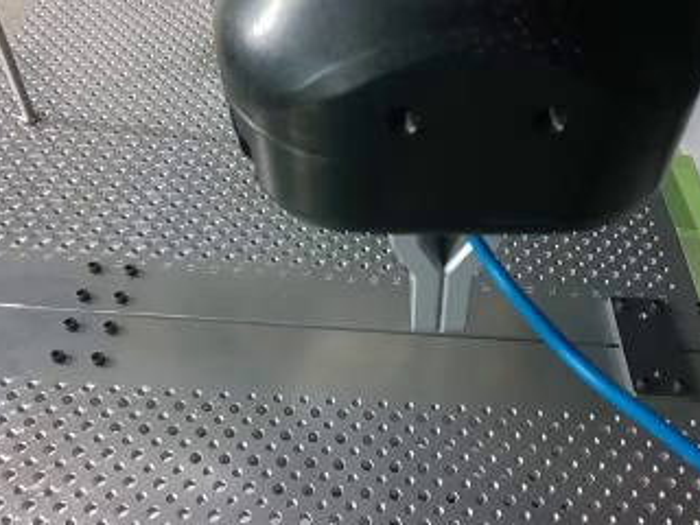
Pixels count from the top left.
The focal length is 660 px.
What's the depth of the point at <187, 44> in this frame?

81.9 cm

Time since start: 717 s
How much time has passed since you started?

717 s

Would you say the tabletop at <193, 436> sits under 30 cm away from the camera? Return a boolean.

False

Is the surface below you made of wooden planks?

No, it is a metal surface, much of it covered in small holes.

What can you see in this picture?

A black rounded housing with grey gripper fingers sits over a perforated metal table, with a cable running off to the right and some small black bolts on the left.

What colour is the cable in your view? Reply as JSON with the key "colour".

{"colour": "blue"}

